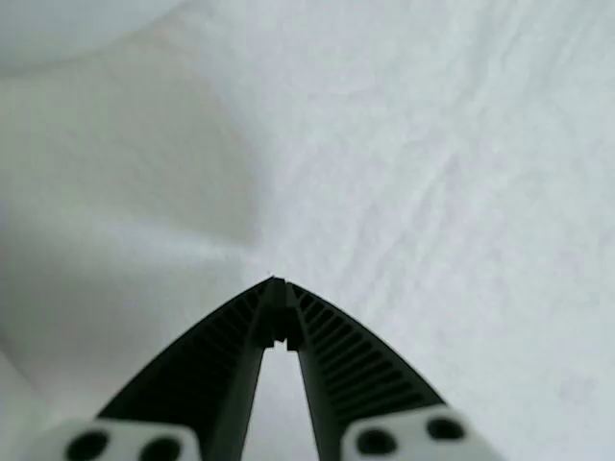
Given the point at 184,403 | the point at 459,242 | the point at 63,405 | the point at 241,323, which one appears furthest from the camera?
the point at 63,405

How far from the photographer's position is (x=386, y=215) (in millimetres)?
128

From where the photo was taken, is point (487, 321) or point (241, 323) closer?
point (241, 323)

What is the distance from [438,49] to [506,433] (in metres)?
0.152

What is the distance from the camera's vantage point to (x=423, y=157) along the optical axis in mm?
120

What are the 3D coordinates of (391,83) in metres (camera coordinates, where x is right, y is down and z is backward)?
(0.021, -0.037, -0.110)

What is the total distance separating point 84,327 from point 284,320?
0.074 meters

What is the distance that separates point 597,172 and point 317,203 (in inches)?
3.13

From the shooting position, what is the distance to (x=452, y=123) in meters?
0.115

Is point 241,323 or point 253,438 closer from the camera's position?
point 241,323

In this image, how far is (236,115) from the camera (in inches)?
4.45

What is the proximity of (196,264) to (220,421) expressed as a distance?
6.3 centimetres

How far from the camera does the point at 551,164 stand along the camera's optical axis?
12.2cm

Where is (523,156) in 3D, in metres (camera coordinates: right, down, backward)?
(0.060, -0.020, -0.120)

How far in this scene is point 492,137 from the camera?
11.7 cm

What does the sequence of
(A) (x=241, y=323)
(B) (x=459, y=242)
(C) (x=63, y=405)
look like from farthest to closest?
1. (C) (x=63, y=405)
2. (B) (x=459, y=242)
3. (A) (x=241, y=323)

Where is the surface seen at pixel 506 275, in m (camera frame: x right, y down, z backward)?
(0.064, 0.015, -0.139)

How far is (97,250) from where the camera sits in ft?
0.430

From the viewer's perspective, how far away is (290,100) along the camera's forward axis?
0.112 m

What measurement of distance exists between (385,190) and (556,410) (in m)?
0.121

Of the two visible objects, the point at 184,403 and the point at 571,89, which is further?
the point at 571,89

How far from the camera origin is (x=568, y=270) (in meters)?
0.139

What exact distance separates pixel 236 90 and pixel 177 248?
5.1cm
